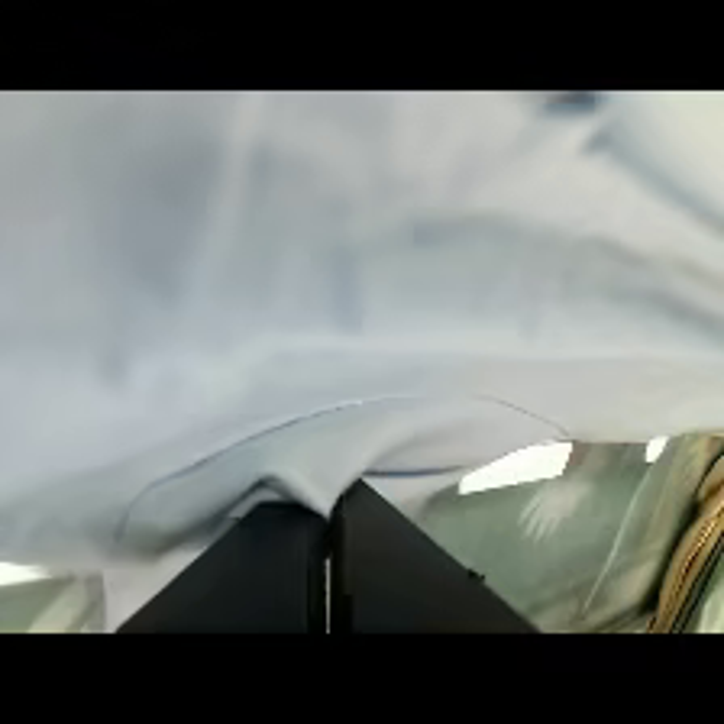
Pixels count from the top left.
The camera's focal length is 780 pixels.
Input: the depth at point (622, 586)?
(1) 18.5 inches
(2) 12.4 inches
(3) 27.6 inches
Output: 3
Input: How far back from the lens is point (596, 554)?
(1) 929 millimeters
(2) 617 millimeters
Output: 2
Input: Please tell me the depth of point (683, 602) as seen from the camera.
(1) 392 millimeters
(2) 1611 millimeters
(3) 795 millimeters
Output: 3
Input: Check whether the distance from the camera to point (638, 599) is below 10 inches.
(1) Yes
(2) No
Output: 2
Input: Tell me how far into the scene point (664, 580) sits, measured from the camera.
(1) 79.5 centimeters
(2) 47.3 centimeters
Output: 1
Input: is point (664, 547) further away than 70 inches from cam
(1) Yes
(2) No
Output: 2
